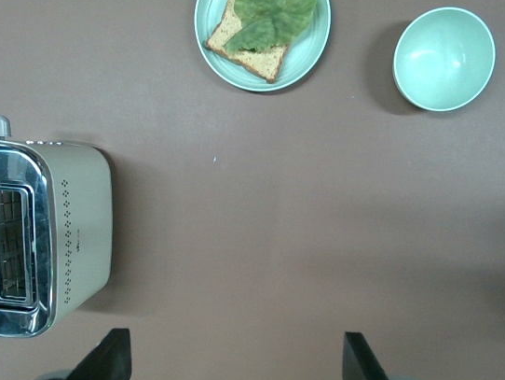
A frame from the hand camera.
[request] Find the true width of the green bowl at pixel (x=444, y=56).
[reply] around 5.2 inches
